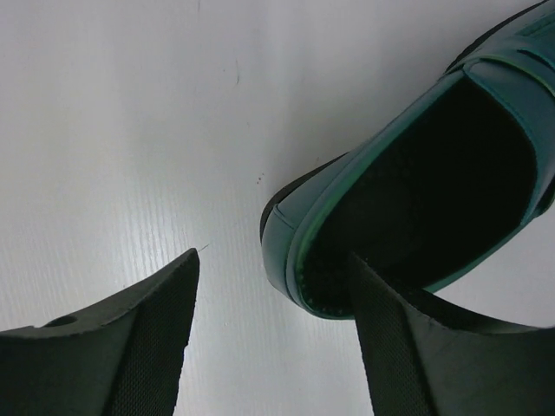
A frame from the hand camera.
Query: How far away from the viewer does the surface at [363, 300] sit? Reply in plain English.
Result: The distance between the lens and the surface at [363, 300] is 11.9 centimeters.
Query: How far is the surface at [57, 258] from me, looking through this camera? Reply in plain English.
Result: Looking through the camera, the surface at [57, 258] is about 23.8 centimeters away.
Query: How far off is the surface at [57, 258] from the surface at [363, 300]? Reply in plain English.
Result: The vector from the surface at [363, 300] to the surface at [57, 258] has a length of 22.1 centimeters.
